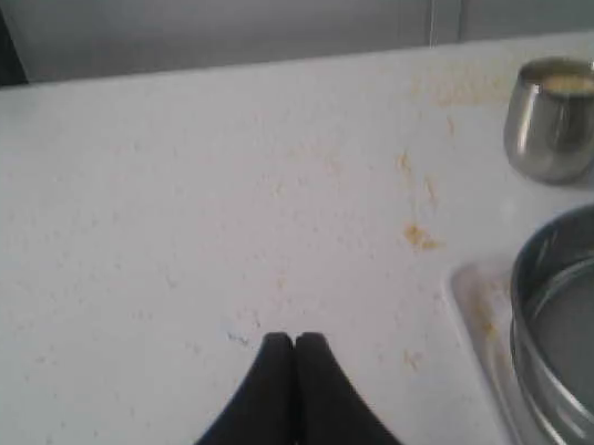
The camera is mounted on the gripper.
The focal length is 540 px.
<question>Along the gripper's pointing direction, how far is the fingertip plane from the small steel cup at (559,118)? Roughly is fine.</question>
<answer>29 centimeters</answer>
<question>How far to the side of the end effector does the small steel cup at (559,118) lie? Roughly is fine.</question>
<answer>right: 19 centimeters</answer>
